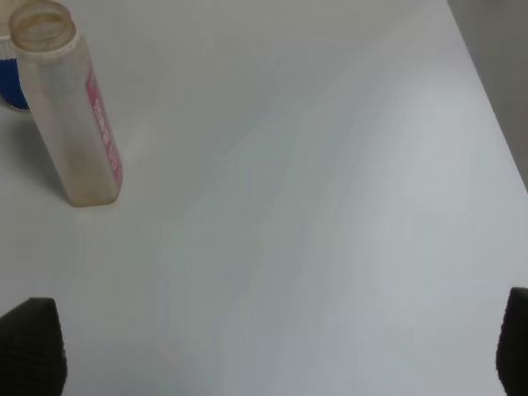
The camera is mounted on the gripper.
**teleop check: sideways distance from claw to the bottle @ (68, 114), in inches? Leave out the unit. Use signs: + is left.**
5.2

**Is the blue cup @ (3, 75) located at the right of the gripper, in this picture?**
no

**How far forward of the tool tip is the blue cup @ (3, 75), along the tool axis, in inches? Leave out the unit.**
14.0

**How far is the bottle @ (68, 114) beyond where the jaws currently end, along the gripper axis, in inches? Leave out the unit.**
9.7

